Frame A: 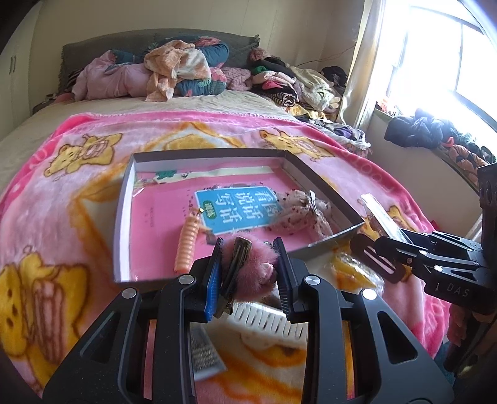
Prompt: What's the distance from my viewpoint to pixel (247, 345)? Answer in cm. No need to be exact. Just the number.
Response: 13

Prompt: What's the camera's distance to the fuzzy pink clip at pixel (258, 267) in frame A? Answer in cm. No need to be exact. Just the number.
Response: 9

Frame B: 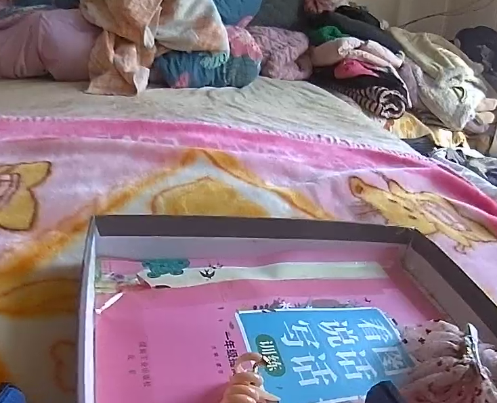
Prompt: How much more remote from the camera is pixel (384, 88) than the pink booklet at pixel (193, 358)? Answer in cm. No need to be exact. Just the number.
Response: 131

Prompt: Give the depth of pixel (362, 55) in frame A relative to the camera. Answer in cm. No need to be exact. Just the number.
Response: 120

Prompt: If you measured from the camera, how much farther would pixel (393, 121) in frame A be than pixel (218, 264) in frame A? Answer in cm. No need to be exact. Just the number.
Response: 116

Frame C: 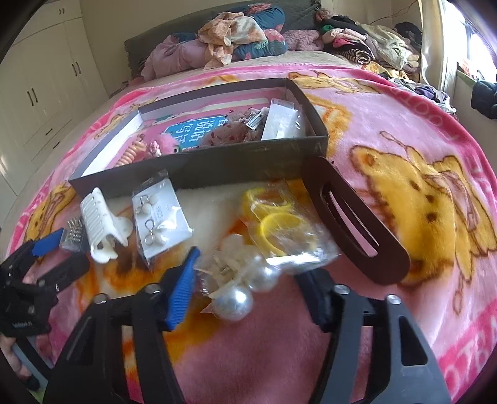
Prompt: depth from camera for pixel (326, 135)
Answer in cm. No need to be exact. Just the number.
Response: 13

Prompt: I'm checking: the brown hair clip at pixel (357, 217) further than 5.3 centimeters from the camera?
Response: Yes

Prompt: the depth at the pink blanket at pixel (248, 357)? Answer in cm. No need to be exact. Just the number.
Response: 8

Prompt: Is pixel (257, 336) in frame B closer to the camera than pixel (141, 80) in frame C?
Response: Yes

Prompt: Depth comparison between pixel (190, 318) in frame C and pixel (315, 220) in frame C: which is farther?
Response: pixel (315, 220) in frame C

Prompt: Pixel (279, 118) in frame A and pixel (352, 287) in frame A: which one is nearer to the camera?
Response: pixel (352, 287) in frame A

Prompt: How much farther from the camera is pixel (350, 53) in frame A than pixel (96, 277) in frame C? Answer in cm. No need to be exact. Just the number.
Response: 126

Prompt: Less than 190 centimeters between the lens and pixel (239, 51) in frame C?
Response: Yes

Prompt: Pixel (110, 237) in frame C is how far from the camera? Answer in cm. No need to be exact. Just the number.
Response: 11

